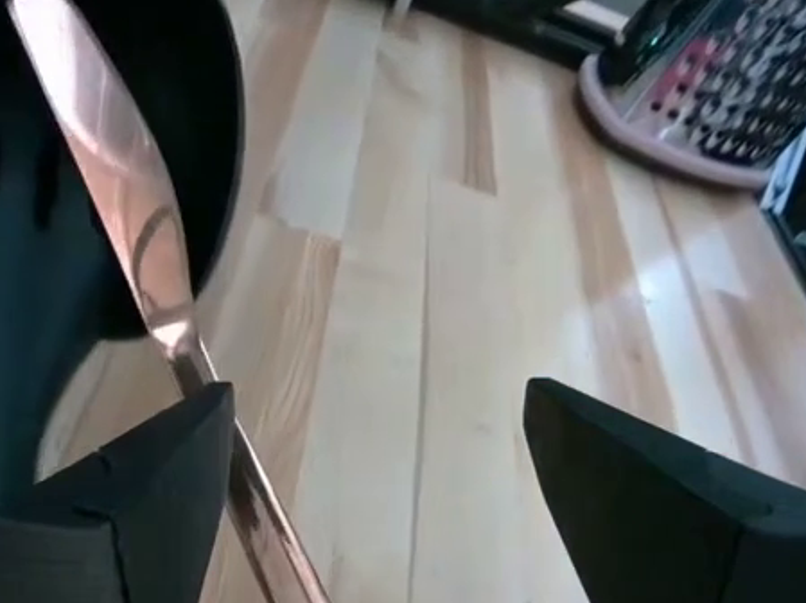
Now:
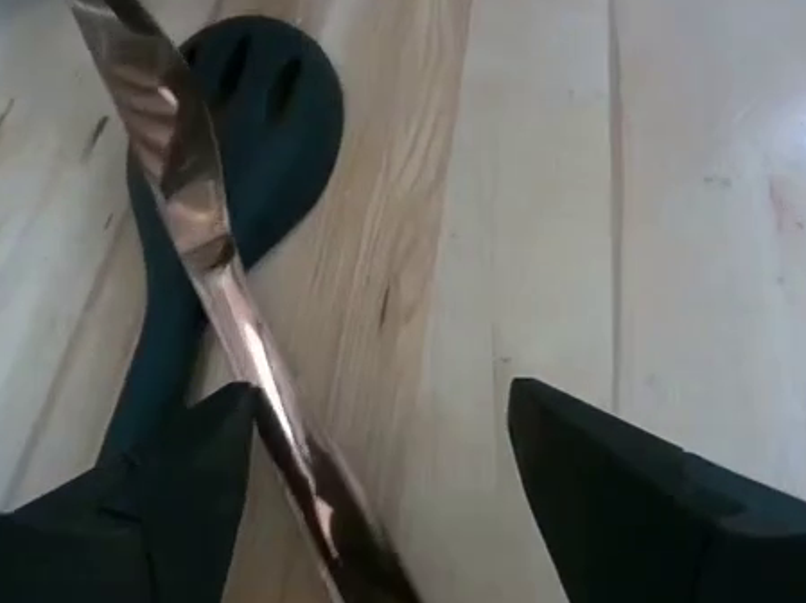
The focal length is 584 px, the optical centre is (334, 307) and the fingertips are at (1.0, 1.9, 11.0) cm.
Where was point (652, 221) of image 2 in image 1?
[441, 457]
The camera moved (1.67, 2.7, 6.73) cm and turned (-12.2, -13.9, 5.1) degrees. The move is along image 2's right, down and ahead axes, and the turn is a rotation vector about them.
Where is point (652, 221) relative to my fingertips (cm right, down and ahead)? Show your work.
In image 1: (441, 457)
Lens distortion: small
Without the rotation = (441, 457) rotated by (12.2, 13.9, -5.1) degrees = (600, 319)
Shift in y = 319 − 221 = 98 px
Pixels from centre = 319 − 307 = 12 px
Depth = (focal length × move down − pixels from centre × move ahead) ÷ shift = (584 × 2.7 − 12 × 6.73) ÷ 98 = (1576.8 − 80.76) ÷ 98 = 1496.04 ÷ 98 = 15.3 cm
Right of the camera = (x − centre x) × depth ÷ focal length = (652 − 334) × 15.3 ÷ 584 = 8.3 cm
Down from the camera = (y − centre y) × depth ÷ focal length = (221 − 307) × 15.3 ÷ 584 = -2.3 cm
Offset = (right, down, depth) − fingertips = (8.3, -2.3, 15.3) − (1.0, 1.9, 11.0) = (7.3, -4.2, 4.3) cm
Between the fingers? no
